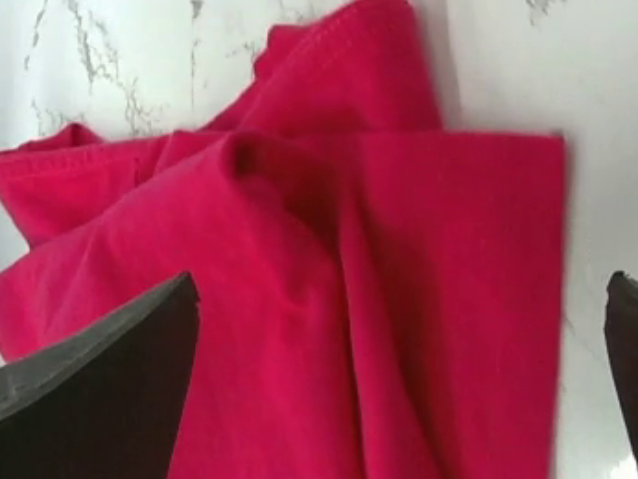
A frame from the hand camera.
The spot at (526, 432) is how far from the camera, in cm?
Approximately 17.5 cm

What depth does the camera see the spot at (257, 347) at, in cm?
Approximately 21.0 cm

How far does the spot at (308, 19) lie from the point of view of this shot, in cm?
Approximately 24.8 cm

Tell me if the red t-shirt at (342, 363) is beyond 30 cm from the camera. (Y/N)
N

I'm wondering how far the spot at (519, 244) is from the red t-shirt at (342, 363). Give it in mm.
Approximately 56 mm

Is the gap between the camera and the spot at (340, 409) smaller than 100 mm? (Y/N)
N

